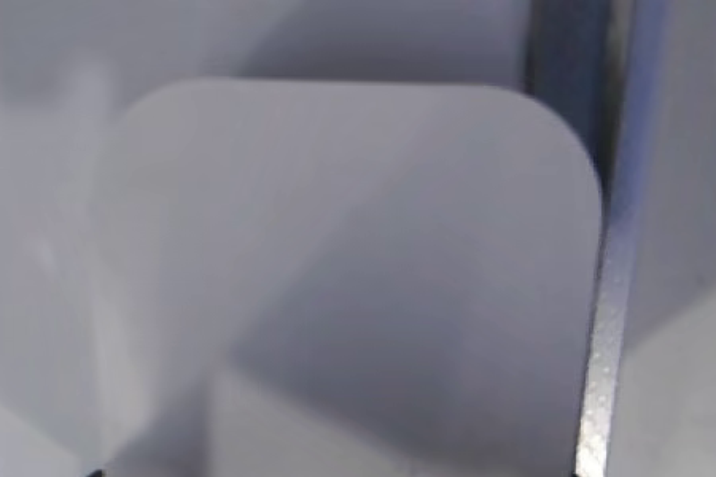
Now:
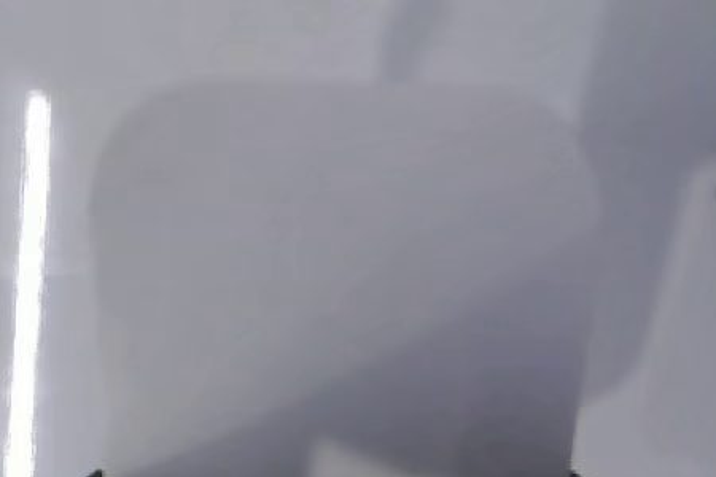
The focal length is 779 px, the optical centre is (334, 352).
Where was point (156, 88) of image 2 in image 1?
out of view
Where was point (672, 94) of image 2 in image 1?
out of view
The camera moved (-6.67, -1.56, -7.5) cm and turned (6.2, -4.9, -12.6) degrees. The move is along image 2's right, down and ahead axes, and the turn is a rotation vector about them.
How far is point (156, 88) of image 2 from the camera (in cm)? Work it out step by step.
In image 1: out of view, so can't triangulate
Depth ~ 21.1 cm
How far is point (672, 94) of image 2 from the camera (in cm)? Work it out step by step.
In image 1: out of view, so can't triangulate
Depth ~ 17.9 cm
